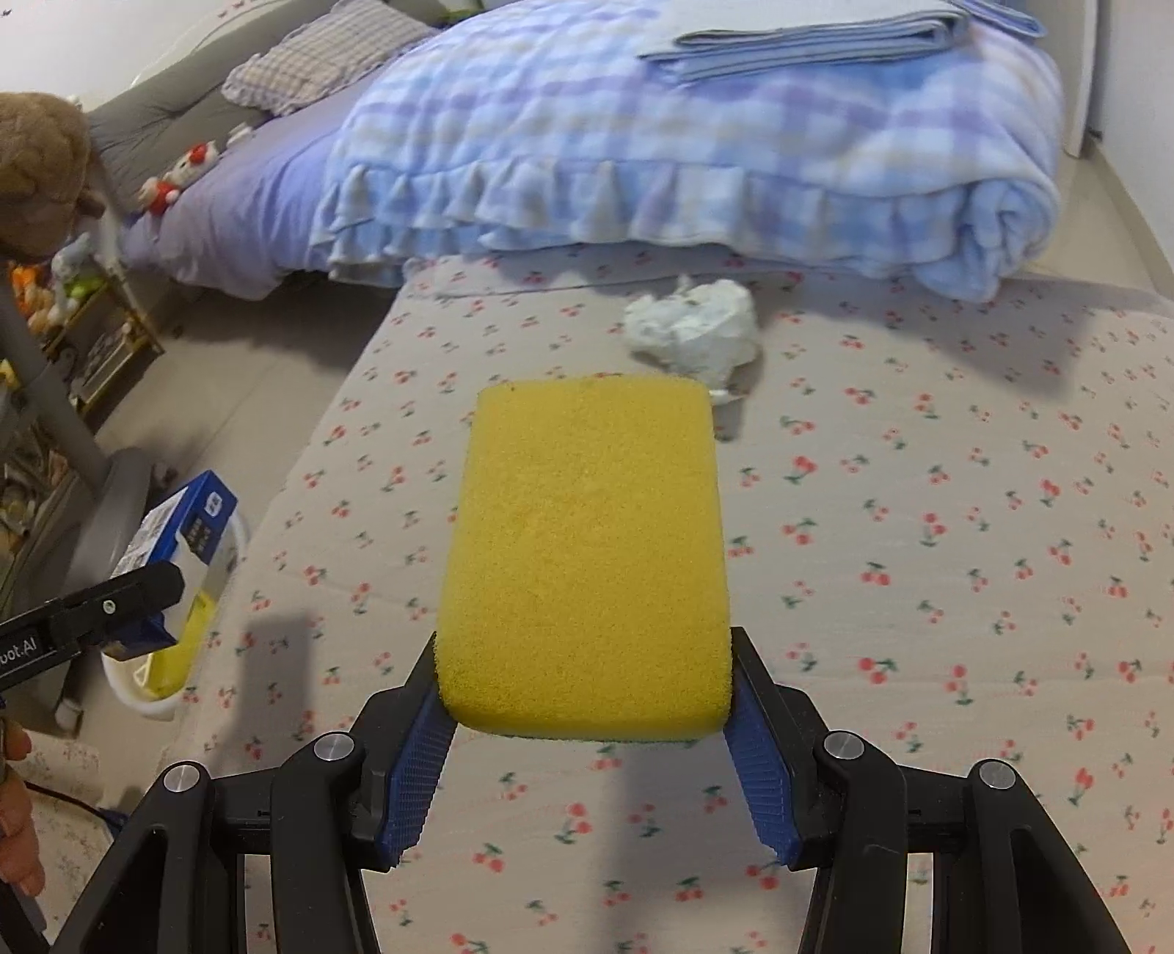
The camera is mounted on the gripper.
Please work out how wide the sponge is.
About 0.047 m.
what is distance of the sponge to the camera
0.086 m from the camera.
